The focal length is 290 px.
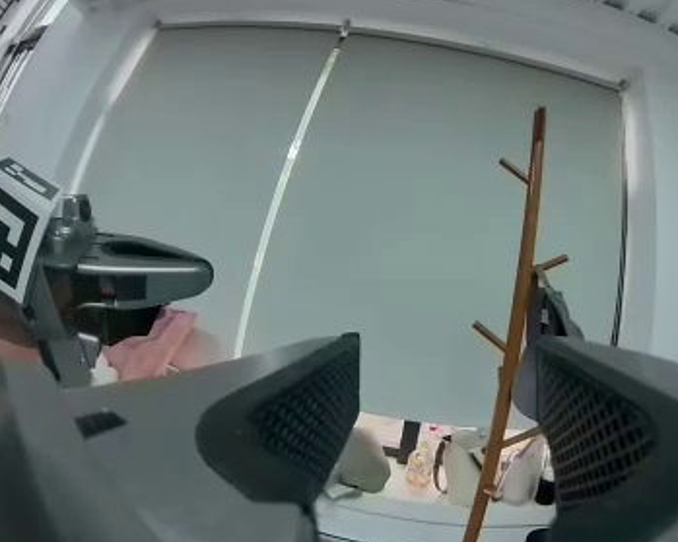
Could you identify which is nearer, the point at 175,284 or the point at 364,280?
the point at 175,284

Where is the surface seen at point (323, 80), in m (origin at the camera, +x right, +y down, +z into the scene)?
(-0.156, -1.097, 1.549)

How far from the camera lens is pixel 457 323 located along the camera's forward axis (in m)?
1.302

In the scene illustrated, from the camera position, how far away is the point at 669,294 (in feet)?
2.674

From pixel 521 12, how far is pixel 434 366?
1997mm

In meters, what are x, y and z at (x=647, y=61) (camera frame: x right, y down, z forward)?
(1.767, -1.202, 0.785)

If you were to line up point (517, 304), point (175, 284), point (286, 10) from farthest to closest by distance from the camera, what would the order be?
point (286, 10) > point (517, 304) > point (175, 284)

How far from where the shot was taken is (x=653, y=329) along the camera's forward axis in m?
0.842

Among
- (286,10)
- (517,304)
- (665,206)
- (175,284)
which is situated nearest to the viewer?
(175,284)

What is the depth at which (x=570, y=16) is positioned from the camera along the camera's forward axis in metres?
0.878

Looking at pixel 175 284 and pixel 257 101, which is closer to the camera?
pixel 175 284

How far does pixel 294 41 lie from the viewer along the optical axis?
1.630 meters

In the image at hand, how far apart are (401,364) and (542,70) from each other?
6.159 ft

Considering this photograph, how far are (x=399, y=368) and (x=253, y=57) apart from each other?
2056mm

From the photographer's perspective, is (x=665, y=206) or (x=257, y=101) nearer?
(x=665, y=206)

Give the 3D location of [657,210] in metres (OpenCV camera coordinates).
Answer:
(1.468, -0.202, 0.827)

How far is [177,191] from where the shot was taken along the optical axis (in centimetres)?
174.2

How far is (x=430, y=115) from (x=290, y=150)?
2.603 ft

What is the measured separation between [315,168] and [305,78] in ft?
2.001

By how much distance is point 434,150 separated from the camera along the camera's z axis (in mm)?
1362

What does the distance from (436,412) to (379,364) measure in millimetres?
347

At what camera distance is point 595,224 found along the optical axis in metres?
1.122

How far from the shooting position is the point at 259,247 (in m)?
1.575
